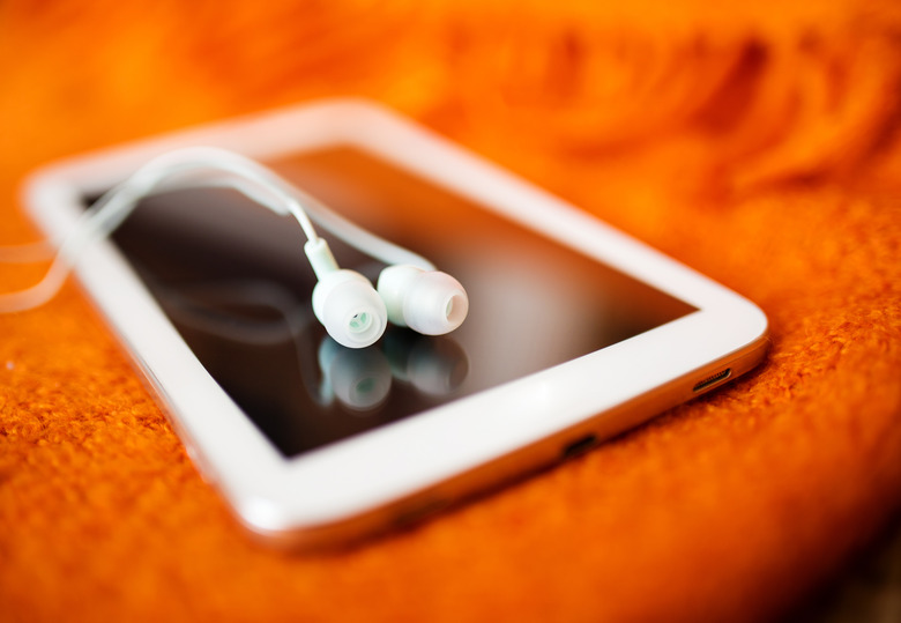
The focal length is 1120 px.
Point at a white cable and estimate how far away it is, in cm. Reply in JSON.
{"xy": [314, 214], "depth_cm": 23.7}
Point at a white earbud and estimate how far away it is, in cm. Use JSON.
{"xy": [344, 301], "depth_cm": 19.2}
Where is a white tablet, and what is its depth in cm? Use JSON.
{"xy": [406, 390], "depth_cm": 18.5}
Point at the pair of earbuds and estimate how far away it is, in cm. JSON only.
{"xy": [382, 301], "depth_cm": 19.8}
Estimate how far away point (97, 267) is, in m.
0.22
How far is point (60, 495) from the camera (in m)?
0.18
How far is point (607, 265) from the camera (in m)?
0.22
